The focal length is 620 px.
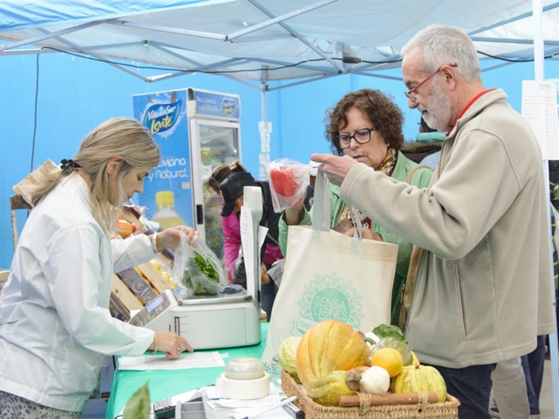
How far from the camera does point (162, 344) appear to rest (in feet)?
6.70

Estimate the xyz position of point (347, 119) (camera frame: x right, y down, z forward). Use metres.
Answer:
(0.25, -0.33, 2.26)

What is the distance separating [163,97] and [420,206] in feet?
15.8

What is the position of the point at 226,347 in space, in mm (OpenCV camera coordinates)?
(-193, 497, 2253)

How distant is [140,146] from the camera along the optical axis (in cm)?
195

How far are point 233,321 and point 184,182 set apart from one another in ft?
12.3

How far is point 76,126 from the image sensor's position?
23.8 ft

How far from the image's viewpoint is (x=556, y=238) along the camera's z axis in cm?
382

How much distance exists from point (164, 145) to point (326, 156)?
14.8 feet

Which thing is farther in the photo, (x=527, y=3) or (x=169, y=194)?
(x=169, y=194)

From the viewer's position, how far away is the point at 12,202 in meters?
3.73

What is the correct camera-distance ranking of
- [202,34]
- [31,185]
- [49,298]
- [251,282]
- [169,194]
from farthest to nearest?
[169,194]
[202,34]
[31,185]
[251,282]
[49,298]

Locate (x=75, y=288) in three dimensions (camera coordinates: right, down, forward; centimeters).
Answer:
(-55, 21, 168)

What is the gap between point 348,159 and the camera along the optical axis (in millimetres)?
1581

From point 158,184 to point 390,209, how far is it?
185 inches

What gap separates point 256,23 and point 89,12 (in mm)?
1342

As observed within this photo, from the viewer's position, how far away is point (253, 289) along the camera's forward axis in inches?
91.2

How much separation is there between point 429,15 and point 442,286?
11.9 feet

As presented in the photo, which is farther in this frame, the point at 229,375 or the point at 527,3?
the point at 527,3

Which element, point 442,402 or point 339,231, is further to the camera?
point 339,231

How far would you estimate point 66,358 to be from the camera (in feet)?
5.93

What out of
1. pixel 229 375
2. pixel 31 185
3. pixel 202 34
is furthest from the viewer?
pixel 202 34

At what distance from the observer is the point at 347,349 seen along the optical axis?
1.17 meters
